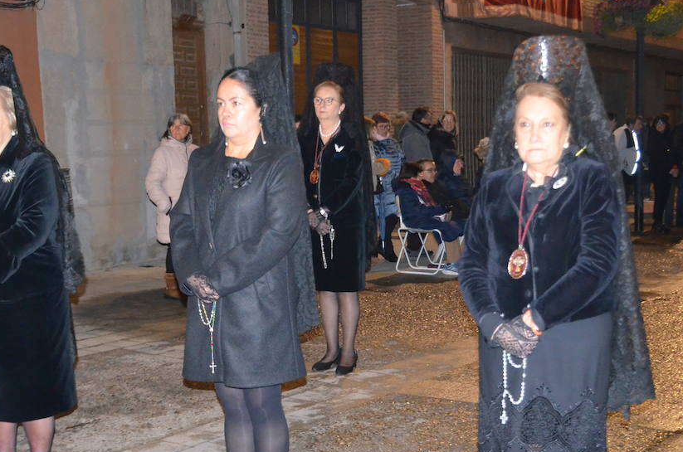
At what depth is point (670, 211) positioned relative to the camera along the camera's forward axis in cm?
1796

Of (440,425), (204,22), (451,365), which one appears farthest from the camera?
(204,22)

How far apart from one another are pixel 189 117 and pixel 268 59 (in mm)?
10942

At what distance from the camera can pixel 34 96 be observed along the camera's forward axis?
12669 millimetres

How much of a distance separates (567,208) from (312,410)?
10.6 feet

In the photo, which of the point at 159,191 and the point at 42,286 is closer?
the point at 42,286

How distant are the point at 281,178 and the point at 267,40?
12.2 meters

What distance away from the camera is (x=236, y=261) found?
3992 mm

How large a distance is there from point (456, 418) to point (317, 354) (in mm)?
2147

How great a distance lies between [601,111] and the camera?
3.58m

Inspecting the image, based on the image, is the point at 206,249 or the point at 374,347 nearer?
the point at 206,249

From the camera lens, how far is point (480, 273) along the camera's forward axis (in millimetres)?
3564

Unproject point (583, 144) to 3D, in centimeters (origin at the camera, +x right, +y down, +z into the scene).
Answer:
(85, -29, 356)

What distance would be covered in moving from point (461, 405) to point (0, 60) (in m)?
3.37

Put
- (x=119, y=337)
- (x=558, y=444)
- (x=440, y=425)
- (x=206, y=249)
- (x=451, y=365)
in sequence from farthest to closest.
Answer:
(x=119, y=337), (x=451, y=365), (x=440, y=425), (x=206, y=249), (x=558, y=444)

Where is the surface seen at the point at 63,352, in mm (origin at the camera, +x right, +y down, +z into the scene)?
(-1278, 581, 4680)

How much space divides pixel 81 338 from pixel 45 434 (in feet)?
13.7

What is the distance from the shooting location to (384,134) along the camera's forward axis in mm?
13245

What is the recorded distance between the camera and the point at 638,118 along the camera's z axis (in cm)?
1840

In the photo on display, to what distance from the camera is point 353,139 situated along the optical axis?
23.1 feet

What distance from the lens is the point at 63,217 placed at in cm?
470

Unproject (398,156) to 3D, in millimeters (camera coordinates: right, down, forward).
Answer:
(736, -892, 13050)

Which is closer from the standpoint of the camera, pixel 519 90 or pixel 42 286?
pixel 519 90
